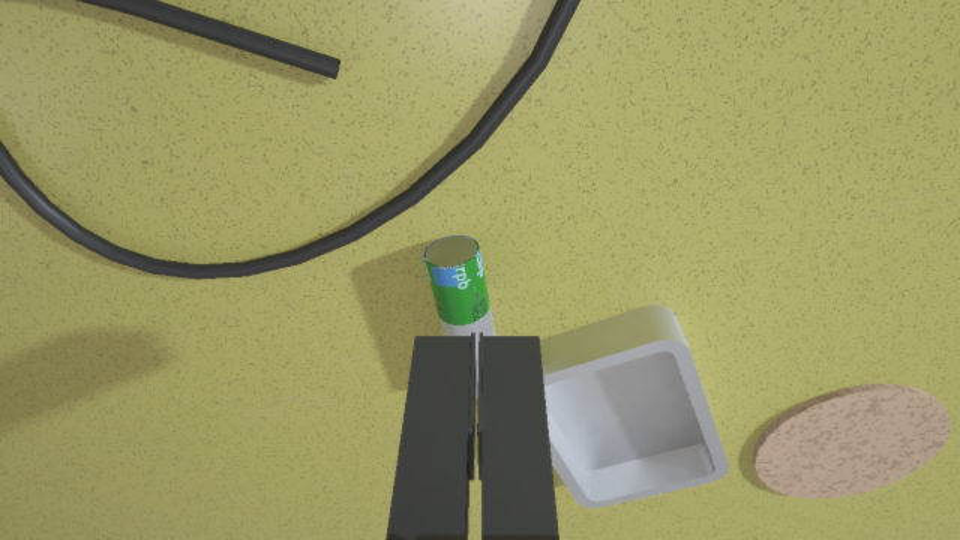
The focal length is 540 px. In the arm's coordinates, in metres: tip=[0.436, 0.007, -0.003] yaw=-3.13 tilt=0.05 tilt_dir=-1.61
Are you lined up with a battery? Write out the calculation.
Battery: at (459, 288)
Going straight down, the gripper lands at: (480, 209)
Error right in the image ~ -0.007 m
Error up in the image ~ -0.021 m
Image right, in the arm's axes = (cos(yaw), sin(yaw)) = (cos(-3.13), sin(-3.13)) = (-1.000, -0.012)
Image up, in the arm's axes = (-sin(yaw), cos(yaw)) = (0.012, -1.000)
Move = error right * image right + error up * image up = -0.007 * (-1.000, -0.012) + (-0.021) * (0.012, -1.000) = (0.007, 0.021) m
New position = tip + move = (0.436, 0.007) + (0.007, 0.021) = (0.443, 0.028) m
Length of the move = sqrt(0.007**2 + 0.021**2) = 0.022 m
Lined up (within 0.02 m)? 0.022 >= 0.02, so no
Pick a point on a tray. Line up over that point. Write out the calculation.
Tray: at (627, 410)
Going straight down, the gripper lands at: (480, 209)
Error right in the image ~ 0.070 m
Error up in the image ~ -0.112 m
Image right, in the arm's axes = (cos(yaw), sin(yaw)) = (cos(-3.13), sin(-3.13)) = (-1.000, -0.012)
Image up, in the arm's axes = (-sin(yaw), cos(yaw)) = (0.012, -1.000)
Move = error right * image right + error up * image up = 0.070 * (-1.000, -0.012) + (-0.112) * (0.012, -1.000) = (-0.071, 0.111) m
New position = tip + move = (0.436, 0.007) + (-0.071, 0.111) = (0.365, 0.118) m
Length of the move = sqrt((-0.071)**2 + 0.111**2) = 0.132 m
Lined up before the move (within 0.02 m)? 0.132 >= 0.02, so no
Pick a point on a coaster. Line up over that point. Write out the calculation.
Coaster: at (851, 441)
Going straight down, the gripper lands at: (480, 209)
Error right in the image ~ 0.185 m
Error up in the image ~ -0.135 m
Image right, in the arm's axes = (cos(yaw), sin(yaw)) = (cos(-3.13), sin(-3.13)) = (-1.000, -0.012)
Image up, in the arm's axes = (-sin(yaw), cos(yaw)) = (0.012, -1.000)
Move = error right * image right + error up * image up = 0.185 * (-1.000, -0.012) + (-0.135) * (0.012, -1.000) = (-0.187, 0.133) m
New position = tip + move = (0.436, 0.007) + (-0.187, 0.133) = (0.249, 0.140) m
Length of the move = sqrt((-0.187)**2 + 0.133**2) = 0.229 m
Lined up before the move (within 0.02 m)? 0.229 >= 0.02, so no
